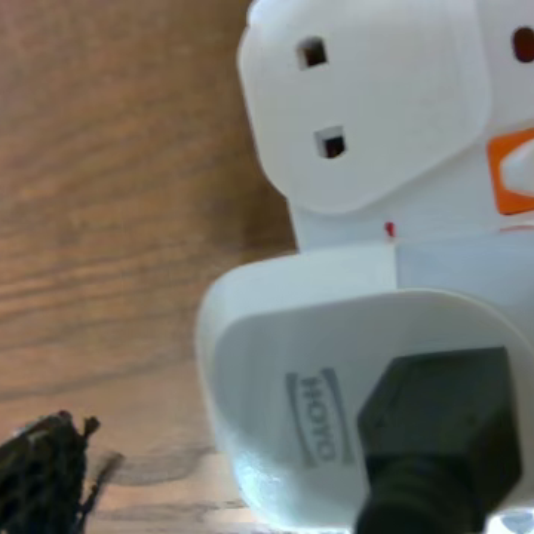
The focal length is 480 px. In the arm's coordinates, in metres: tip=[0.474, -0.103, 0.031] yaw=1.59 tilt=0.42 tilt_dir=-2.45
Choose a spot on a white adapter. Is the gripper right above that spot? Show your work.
White adapter: at (423, 101)
Where the gripper would land: (304, 441)
Error right in the image ≈ 0.020 m
Error up in the image ≈ 0.067 m
Image right, in the arm's axes = (cos(yaw), sin(yaw)) = (cos(1.59), sin(1.59)) = (-0.019, 1.000)
Image up, in the arm's axes = (-sin(yaw), cos(yaw)) = (-1.000, -0.019)
Move = error right × image right + error up × image up = 0.020 × (-0.019, 1.000) + 0.067 × (-1.000, -0.019) = (-0.067, 0.019) m
Goal = tip + move = (0.474, -0.103) + (-0.067, 0.019) = (0.407, -0.084) m
Length of the move = √((-0.067)² + 0.019²) = 0.070 m
Lined up (within 0.02 m)? 0.070 ≥ 0.02, so no
